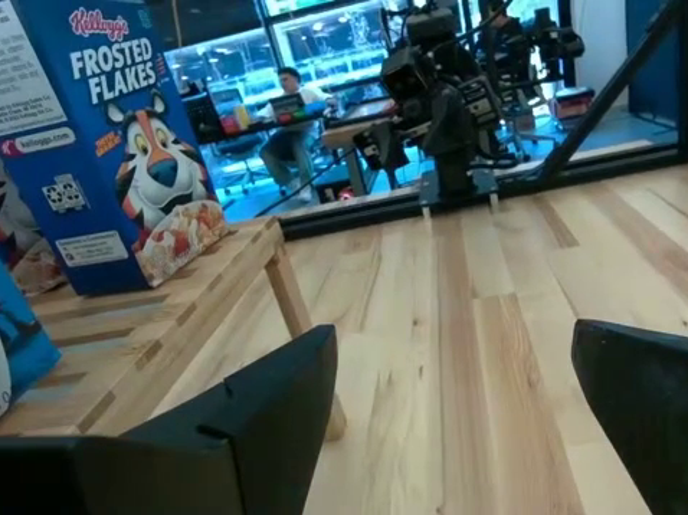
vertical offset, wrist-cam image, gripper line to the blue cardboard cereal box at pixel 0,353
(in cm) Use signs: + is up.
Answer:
-2.2
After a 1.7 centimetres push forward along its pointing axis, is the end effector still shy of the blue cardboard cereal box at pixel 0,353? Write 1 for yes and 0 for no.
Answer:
1
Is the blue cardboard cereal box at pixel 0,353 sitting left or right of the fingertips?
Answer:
left
